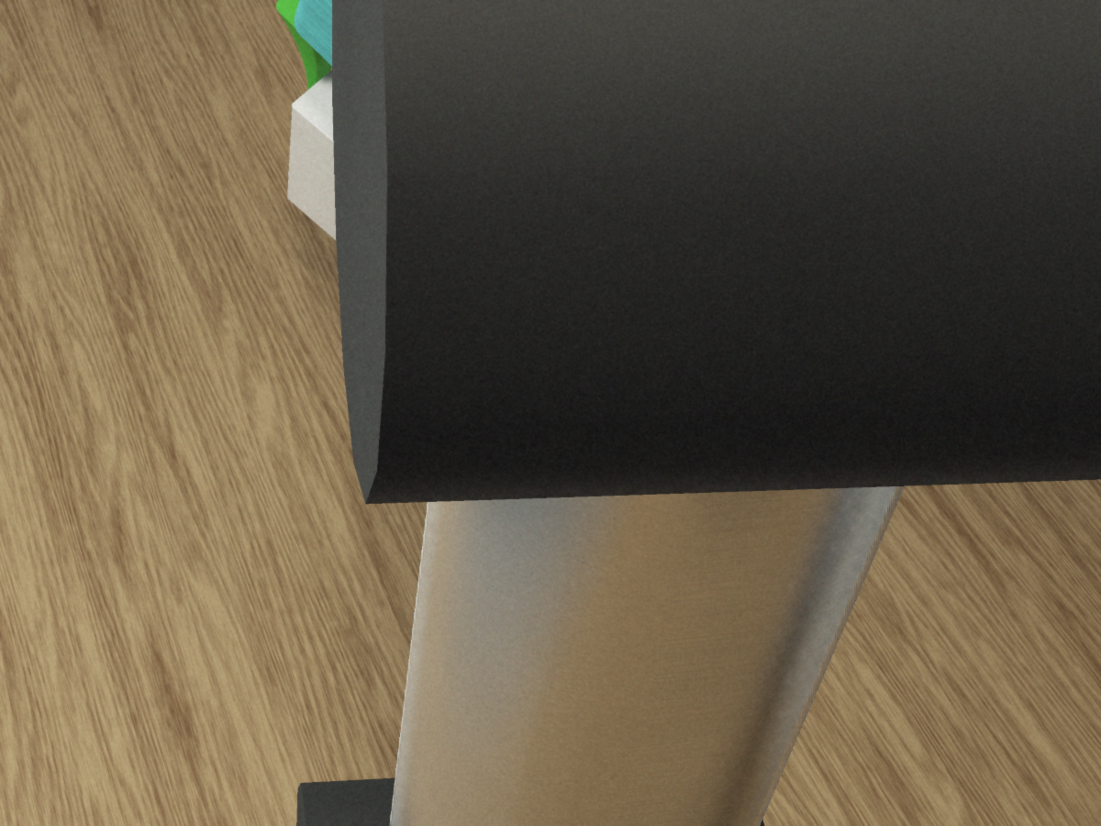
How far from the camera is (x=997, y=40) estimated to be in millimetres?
275

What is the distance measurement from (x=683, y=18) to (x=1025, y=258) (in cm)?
5.3

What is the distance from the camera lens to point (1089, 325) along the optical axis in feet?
0.940

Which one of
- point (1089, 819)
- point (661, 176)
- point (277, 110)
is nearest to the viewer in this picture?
point (661, 176)

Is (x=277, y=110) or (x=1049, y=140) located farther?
(x=277, y=110)

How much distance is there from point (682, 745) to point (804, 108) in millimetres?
157

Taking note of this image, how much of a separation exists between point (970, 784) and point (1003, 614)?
0.102 m

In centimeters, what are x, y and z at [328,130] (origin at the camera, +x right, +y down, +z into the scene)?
(-9.6, -12.2, 97.1)

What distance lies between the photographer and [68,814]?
2.698 feet

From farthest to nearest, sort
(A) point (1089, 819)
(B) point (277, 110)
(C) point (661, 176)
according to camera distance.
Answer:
(B) point (277, 110)
(A) point (1089, 819)
(C) point (661, 176)

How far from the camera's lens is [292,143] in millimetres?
1002

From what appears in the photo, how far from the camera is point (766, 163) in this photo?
10.65 inches

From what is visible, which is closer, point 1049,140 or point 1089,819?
point 1049,140

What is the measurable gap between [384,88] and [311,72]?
0.726m

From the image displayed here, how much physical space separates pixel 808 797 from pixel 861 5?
24.34 inches

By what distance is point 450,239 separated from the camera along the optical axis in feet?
0.881

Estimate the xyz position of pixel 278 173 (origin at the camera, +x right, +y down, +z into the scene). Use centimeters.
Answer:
(-14.2, -12.6, 117.6)

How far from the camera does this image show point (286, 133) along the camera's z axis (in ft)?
3.963

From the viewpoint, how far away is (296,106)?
0.974m

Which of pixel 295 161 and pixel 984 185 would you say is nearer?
pixel 984 185

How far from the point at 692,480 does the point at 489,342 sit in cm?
4.9

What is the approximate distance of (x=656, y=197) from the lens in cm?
27.0

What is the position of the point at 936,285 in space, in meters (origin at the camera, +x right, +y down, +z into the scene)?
(0.048, -0.016, 0.281)
